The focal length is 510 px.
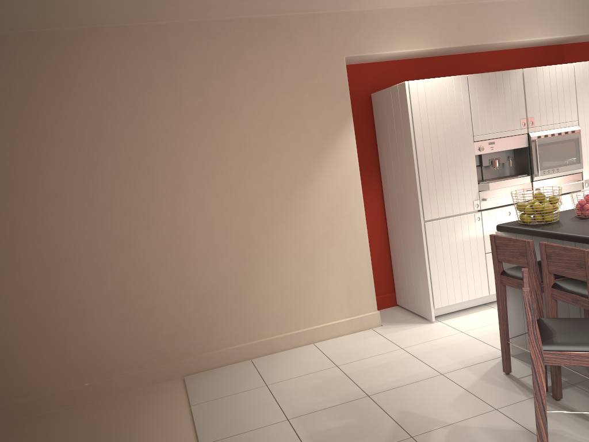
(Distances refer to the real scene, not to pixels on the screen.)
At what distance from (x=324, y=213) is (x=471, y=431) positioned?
2.32 metres

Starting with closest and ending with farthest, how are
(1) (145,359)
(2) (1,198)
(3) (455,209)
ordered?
1. (2) (1,198)
2. (1) (145,359)
3. (3) (455,209)

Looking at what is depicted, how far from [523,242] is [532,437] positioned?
1.15m

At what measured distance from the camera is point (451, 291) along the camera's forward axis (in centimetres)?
488

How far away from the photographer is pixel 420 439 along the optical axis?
302 centimetres

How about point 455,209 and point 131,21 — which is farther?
point 455,209

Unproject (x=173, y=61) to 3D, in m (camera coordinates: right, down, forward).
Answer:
(-1.01, -1.31, 4.28)

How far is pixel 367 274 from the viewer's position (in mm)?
4943

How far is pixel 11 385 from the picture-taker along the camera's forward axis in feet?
13.4

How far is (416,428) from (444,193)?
7.64ft

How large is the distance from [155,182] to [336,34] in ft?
6.92

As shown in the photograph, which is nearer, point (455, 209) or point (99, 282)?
point (99, 282)

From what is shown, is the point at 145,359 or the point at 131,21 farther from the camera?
the point at 145,359

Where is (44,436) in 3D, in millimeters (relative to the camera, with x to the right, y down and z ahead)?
(-1850, 1616, 3775)

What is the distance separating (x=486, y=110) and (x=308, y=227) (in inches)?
80.1

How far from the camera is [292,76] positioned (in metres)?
4.58

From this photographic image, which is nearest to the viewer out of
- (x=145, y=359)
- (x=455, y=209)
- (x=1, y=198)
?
(x=1, y=198)

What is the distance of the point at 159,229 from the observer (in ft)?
14.2

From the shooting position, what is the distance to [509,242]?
11.1ft

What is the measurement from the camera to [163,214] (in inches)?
171

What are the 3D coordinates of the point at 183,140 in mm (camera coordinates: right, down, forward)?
(-948, -658, 4345)

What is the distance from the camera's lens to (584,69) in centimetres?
514

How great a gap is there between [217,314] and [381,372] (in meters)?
1.51
